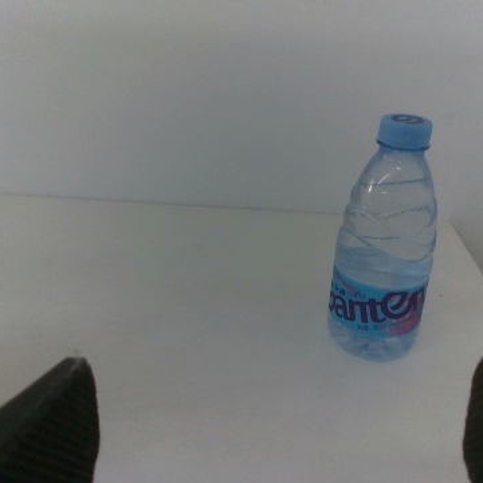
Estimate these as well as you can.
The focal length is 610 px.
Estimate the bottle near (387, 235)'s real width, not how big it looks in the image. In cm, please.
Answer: 5.8 centimetres.
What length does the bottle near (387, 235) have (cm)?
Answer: 16.1 centimetres.
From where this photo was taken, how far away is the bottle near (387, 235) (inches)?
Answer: 14.5 inches.
